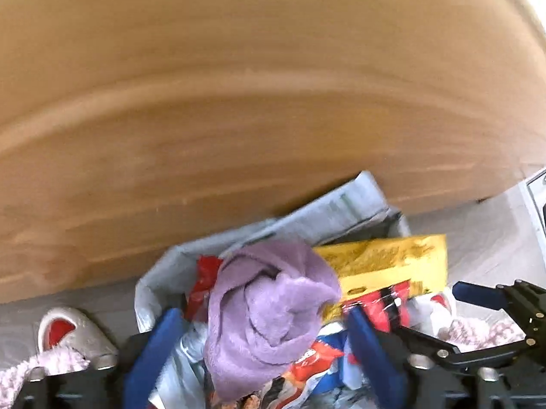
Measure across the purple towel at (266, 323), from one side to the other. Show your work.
Real span ≈ 9.0 cm
Edge pixels: (219, 270), (297, 358)
Span in the image = √((297 − 219)² + (358 − 270)²) = 118 px
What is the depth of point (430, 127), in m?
0.13
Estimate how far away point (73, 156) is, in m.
0.08
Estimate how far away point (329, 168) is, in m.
0.16
